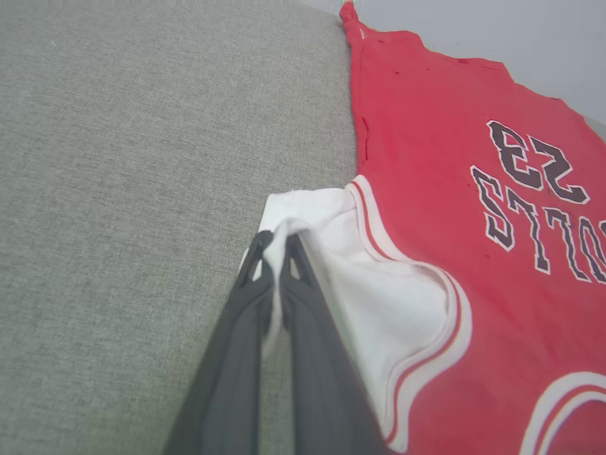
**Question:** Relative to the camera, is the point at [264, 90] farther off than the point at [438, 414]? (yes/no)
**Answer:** Yes.

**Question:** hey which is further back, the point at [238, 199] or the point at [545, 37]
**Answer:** The point at [545, 37].

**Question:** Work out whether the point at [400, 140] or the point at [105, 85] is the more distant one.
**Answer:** The point at [400, 140].

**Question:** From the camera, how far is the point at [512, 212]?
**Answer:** About 23.5 centimeters.

